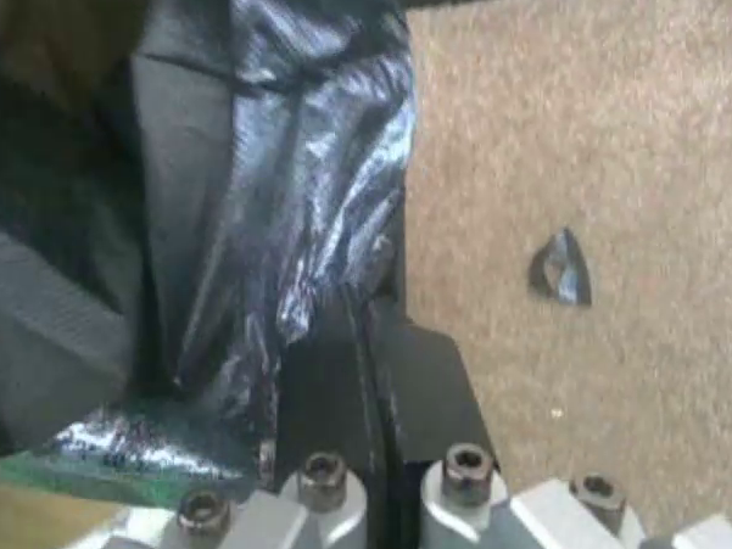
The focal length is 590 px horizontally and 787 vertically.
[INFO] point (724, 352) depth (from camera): 0.41 meters
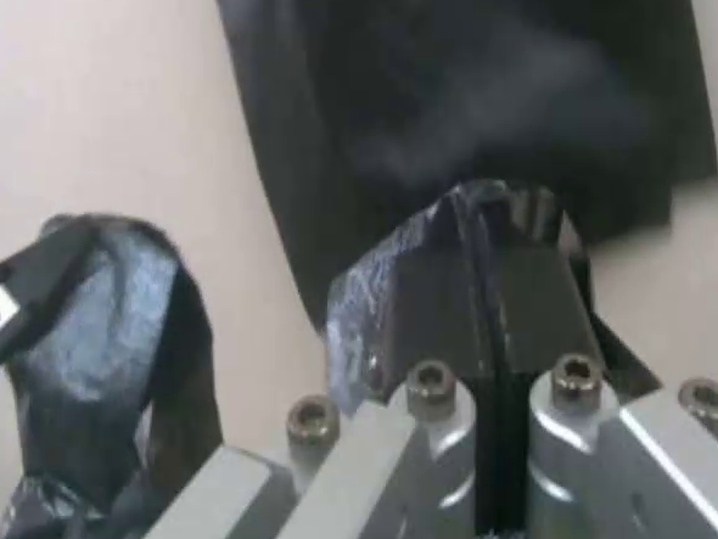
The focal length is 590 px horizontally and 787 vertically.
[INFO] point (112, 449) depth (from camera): 0.23 meters
